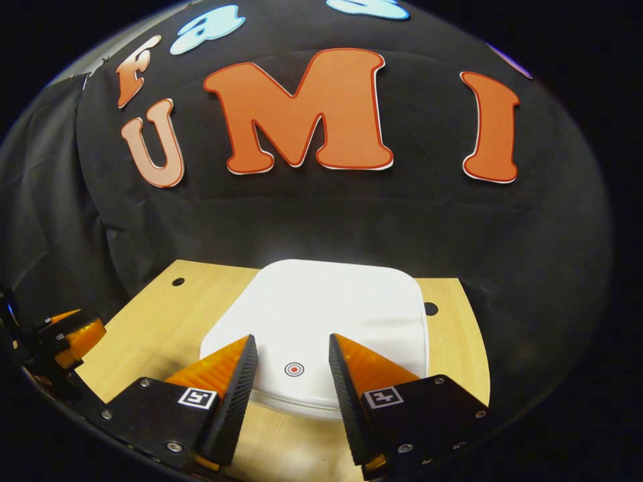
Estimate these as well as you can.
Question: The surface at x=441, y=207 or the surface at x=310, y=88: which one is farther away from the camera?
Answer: the surface at x=441, y=207

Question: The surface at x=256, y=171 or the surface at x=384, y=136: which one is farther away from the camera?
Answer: the surface at x=256, y=171

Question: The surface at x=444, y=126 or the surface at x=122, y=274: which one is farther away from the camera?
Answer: the surface at x=122, y=274

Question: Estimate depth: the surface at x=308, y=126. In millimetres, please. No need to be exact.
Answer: 334 millimeters

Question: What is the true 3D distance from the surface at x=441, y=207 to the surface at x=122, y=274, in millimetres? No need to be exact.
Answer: 1130 millimeters

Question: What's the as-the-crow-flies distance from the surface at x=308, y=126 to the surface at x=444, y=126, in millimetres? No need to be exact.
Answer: 257 millimeters

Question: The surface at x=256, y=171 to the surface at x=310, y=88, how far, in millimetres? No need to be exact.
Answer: 228 millimeters

